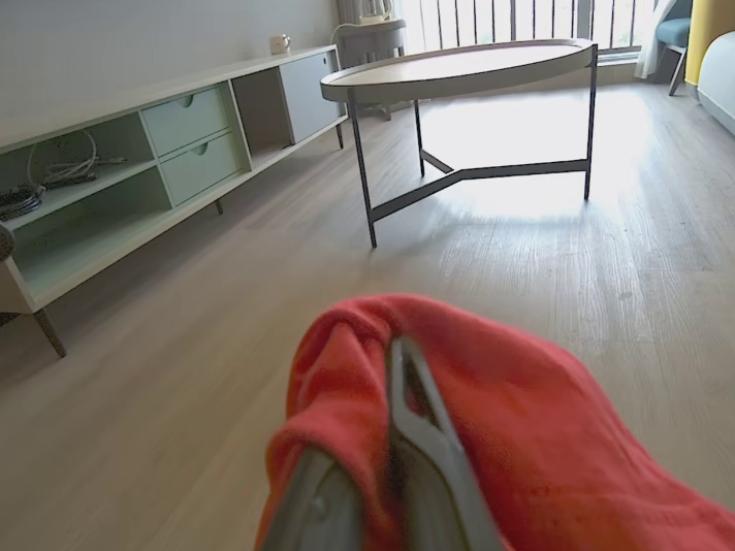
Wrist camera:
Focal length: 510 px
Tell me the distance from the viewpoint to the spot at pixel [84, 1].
about 1.67 m
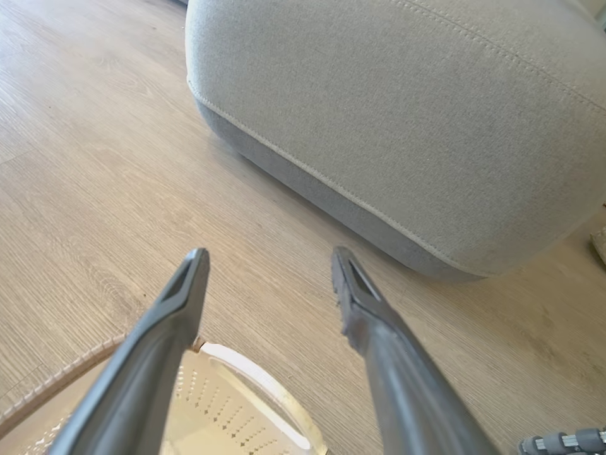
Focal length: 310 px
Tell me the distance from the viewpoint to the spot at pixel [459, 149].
about 0.33 m
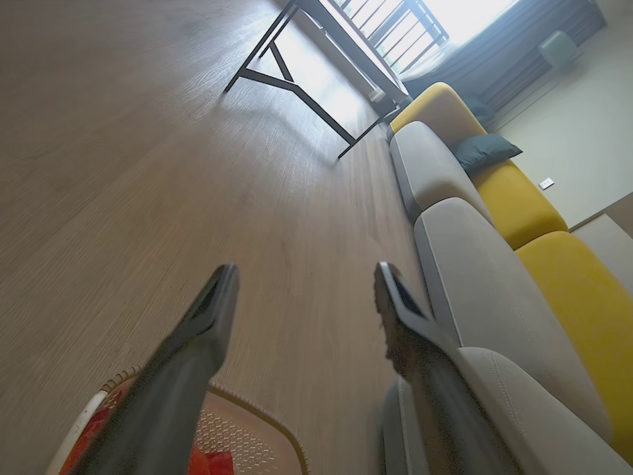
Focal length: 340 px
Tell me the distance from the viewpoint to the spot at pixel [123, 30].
about 1.05 m
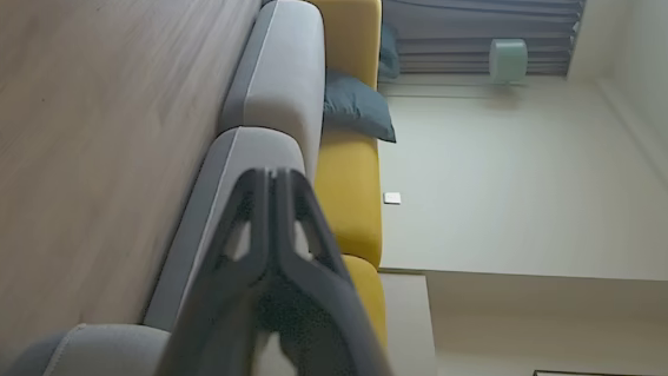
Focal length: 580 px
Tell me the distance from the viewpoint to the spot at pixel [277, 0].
about 2.74 m
